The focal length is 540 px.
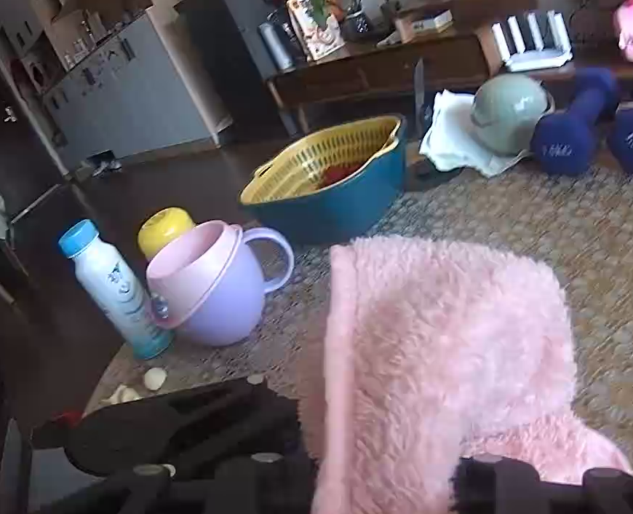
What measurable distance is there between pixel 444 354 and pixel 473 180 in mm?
482

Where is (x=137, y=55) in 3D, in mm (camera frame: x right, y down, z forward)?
(-1183, -1314, 3231)

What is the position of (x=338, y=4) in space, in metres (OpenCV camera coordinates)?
(0.079, -1.208, 2.400)

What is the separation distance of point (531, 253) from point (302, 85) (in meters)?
2.265

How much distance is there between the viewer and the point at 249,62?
8.547 ft

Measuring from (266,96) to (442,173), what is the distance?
2254mm

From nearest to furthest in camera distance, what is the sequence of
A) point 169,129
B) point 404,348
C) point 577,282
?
point 404,348
point 577,282
point 169,129

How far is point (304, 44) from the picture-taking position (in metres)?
2.396

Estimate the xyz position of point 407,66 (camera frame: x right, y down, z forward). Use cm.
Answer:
(34.4, -75.8, 203.6)

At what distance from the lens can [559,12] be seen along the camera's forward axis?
1711mm

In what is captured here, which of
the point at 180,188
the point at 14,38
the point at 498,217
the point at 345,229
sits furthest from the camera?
the point at 14,38

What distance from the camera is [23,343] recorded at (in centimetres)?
245.1

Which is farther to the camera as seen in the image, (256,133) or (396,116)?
(256,133)

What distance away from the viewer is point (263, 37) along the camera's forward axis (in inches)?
99.15

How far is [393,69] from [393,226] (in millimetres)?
1718

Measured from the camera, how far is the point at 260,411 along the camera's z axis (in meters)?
0.206

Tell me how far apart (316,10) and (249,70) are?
0.489m

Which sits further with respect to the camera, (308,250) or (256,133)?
(256,133)

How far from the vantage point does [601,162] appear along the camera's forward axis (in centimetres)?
48.7

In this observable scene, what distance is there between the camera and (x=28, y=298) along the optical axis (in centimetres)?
300.4

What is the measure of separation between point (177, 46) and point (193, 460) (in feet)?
10.592

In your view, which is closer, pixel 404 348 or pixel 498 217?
pixel 404 348

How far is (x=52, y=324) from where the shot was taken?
2.432 meters
